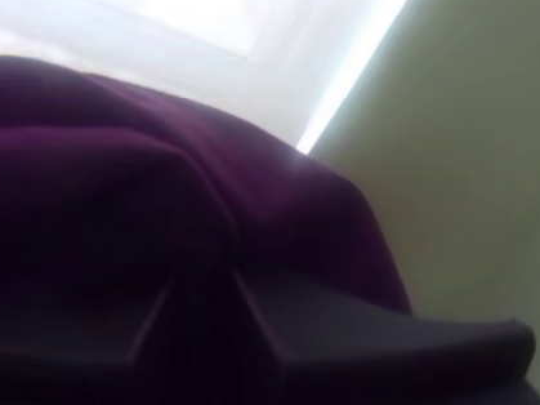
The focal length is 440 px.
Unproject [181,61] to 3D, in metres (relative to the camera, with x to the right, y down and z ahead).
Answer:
(-0.097, -0.157, 0.468)

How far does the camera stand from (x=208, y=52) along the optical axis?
472 millimetres

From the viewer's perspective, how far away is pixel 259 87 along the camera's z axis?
0.53 m

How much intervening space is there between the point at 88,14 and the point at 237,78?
0.19 meters

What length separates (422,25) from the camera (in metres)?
0.52

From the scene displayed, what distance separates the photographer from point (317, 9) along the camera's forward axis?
1.585 ft

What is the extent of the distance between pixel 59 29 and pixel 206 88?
0.18 meters

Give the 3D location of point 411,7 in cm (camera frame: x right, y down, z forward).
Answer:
(19.1, -24.4, 51.3)

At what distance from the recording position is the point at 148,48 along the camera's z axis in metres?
0.44

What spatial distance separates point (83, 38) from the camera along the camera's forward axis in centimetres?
40.8

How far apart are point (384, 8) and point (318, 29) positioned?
0.322ft

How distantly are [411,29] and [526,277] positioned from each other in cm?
91.5

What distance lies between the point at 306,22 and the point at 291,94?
9.8 centimetres

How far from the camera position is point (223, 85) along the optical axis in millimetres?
508

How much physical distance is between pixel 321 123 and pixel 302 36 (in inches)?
5.40

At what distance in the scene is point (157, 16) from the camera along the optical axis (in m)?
0.42

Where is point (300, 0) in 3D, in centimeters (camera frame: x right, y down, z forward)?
(4.0, -22.8, 46.8)

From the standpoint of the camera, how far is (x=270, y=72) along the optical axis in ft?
1.70
